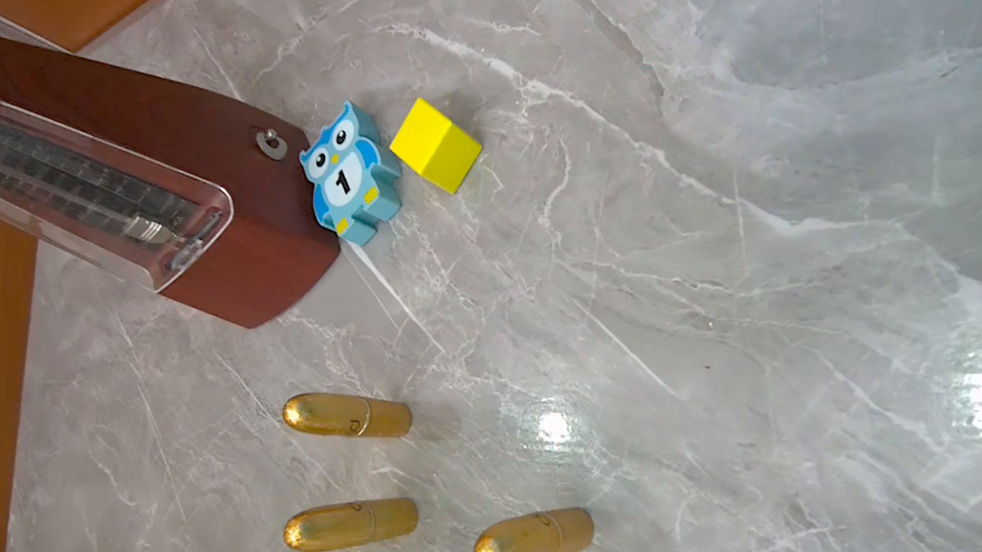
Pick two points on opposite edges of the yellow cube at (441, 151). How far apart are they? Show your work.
Physical span: about 4.0 cm
Opposite edges: (403, 123), (468, 171)
Span in the image = sqrt((468 - 403)^2 + (171 - 123)^2) = 81 px
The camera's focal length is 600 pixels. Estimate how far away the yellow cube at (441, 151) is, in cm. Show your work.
Depth = focal length * physical span / span in the image = 600 * 4.0 / 81 = 29.6 cm
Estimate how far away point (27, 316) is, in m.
0.595
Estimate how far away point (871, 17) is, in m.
0.235
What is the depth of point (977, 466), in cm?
20.1
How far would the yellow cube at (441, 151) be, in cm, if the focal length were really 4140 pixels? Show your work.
Depth = focal length * physical span / span in the image = 4140 * 4.0 / 81 = 204.4 cm
